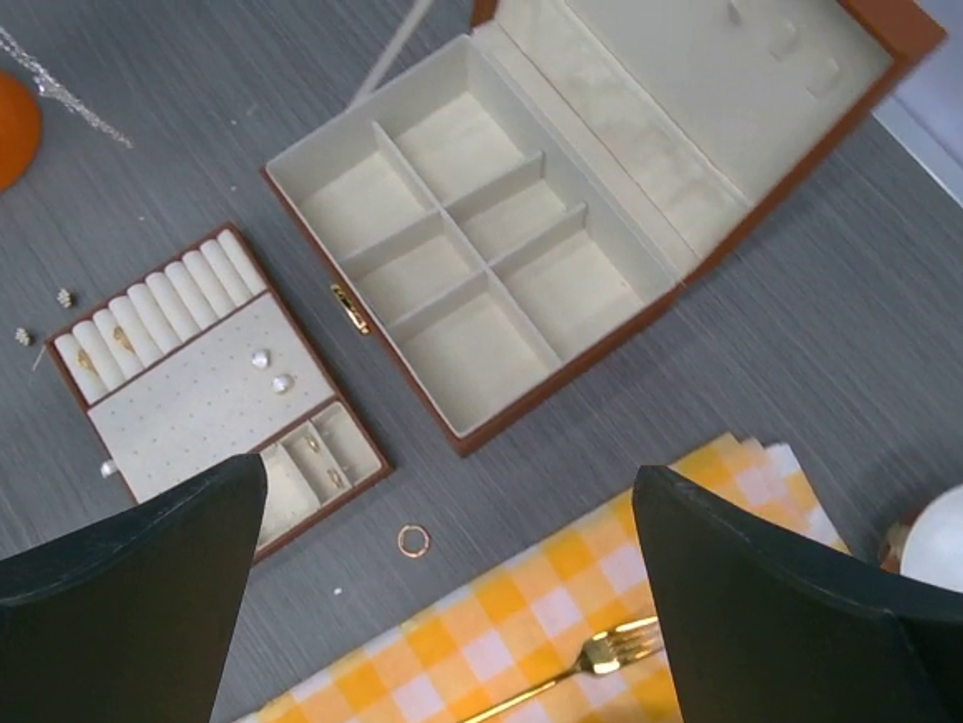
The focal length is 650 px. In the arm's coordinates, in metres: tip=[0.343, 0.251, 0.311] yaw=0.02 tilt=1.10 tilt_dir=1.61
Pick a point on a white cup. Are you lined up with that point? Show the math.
White cup: pixel (943, 552)
Going straight down, the gripper lands at: (467, 523)
Gap right in the image ≈ 0.301 m
Gap up in the image ≈ -0.017 m
Image right, in the arm's axes = (cos(yaw), sin(yaw)) = (cos(0.02), sin(0.02)) = (1.000, 0.020)
Image up, in the arm's axes = (-sin(yaw), cos(yaw)) = (-0.020, 1.000)
Move = gap right × image right + gap up × image up = 0.301 × (1.000, 0.020) + (-0.017) × (-0.020, 1.000) = (0.301, -0.011) m
Goal = tip + move = (0.343, 0.251) + (0.301, -0.011) = (0.644, 0.240) m
Length of the move = √(0.301² + (-0.011)²) = 0.301 m
Lined up (within 0.02 m)? 0.301 ≥ 0.02, so no
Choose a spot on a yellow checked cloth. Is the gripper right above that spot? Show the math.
Yellow checked cloth: pixel (508, 630)
Going straight down, the gripper lands at: (467, 523)
Gap right in the image ≈ 0.027 m
Gap up in the image ≈ -0.068 m
Image right, in the arm's axes = (cos(yaw), sin(yaw)) = (cos(0.02), sin(0.02)) = (1.000, 0.020)
Image up, in the arm's axes = (-sin(yaw), cos(yaw)) = (-0.020, 1.000)
Move = gap right × image right + gap up × image up = 0.027 × (1.000, 0.020) + (-0.068) × (-0.020, 1.000) = (0.028, -0.067) m
Goal = tip + move = (0.343, 0.251) + (0.028, -0.067) = (0.371, 0.184) m
Length of the move = √(0.028² + (-0.067)²) = 0.073 m
Lined up (within 0.02 m)? 0.073 ≥ 0.02, so no
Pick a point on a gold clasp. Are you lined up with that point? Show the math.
Gold clasp: pixel (339, 291)
Going straight down, the gripper lands at: (467, 523)
Gap right in the image ≈ -0.081 m
Gap up in the image ≈ 0.142 m
Image right, in the arm's axes = (cos(yaw), sin(yaw)) = (cos(0.02), sin(0.02)) = (1.000, 0.020)
Image up, in the arm's axes = (-sin(yaw), cos(yaw)) = (-0.020, 1.000)
Move = gap right × image right + gap up × image up = -0.081 × (1.000, 0.020) + 0.142 × (-0.020, 1.000) = (-0.084, 0.140) m
Goal = tip + move = (0.343, 0.251) + (-0.084, 0.140) = (0.259, 0.391) m
Length of the move = √((-0.084)² + 0.140²) = 0.163 m
Lined up (within 0.02 m)? 0.163 ≥ 0.02, so no
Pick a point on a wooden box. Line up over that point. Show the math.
Wooden box: pixel (191, 373)
Going straight down, the gripper lands at: (467, 523)
Gap right in the image ≈ -0.188 m
Gap up in the image ≈ 0.099 m
Image right, in the arm's axes = (cos(yaw), sin(yaw)) = (cos(0.02), sin(0.02)) = (1.000, 0.020)
Image up, in the arm's axes = (-sin(yaw), cos(yaw)) = (-0.020, 1.000)
Move = gap right × image right + gap up × image up = -0.188 × (1.000, 0.020) + 0.099 × (-0.020, 1.000) = (-0.190, 0.095) m
Goal = tip + move = (0.343, 0.251) + (-0.190, 0.095) = (0.153, 0.346) m
Length of the move = √((-0.190)² + 0.095²) = 0.212 m
Lined up before the move (within 0.02 m)? 0.212 ≥ 0.02, so no
